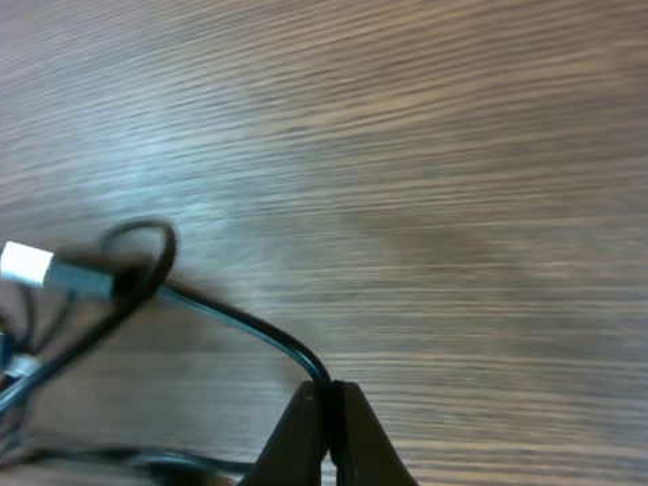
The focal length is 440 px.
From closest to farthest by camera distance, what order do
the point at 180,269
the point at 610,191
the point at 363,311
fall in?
the point at 610,191
the point at 363,311
the point at 180,269

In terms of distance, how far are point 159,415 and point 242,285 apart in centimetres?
7.7

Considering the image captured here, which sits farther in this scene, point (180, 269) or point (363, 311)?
point (180, 269)

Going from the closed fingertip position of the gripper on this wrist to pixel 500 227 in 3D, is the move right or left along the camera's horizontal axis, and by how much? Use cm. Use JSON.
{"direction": "right", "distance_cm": 5.9}

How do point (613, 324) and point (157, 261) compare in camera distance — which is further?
point (157, 261)

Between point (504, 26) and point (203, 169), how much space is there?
0.13 meters

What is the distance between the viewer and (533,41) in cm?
14.3

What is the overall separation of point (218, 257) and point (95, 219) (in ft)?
0.23

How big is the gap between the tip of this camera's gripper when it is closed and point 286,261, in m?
0.09

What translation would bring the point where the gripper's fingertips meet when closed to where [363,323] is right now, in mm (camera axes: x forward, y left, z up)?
(74, -14, 4)

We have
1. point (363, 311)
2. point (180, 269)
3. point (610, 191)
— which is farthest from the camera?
point (180, 269)

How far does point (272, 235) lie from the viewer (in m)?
0.18

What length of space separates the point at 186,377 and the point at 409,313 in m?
0.10

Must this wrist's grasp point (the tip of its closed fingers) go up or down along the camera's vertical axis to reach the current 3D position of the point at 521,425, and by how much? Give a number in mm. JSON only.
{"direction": "down", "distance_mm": 30}

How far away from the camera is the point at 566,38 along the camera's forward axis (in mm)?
140

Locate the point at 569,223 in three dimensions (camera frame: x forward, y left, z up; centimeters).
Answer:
(14.3, -8.1, 0.6)

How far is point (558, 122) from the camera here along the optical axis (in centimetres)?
14.2

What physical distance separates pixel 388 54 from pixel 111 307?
167mm

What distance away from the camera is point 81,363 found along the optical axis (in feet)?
0.71

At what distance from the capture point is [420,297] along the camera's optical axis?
161 mm

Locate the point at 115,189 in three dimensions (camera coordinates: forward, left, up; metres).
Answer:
(0.203, 0.096, 0.025)

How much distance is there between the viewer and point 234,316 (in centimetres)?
18.7

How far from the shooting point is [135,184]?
199 mm

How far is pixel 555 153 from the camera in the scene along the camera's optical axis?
5.63 inches

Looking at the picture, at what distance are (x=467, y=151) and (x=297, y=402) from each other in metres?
0.11

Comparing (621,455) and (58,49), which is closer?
(621,455)

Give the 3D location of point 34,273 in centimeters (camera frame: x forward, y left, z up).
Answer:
(21.5, 14.1, -1.5)
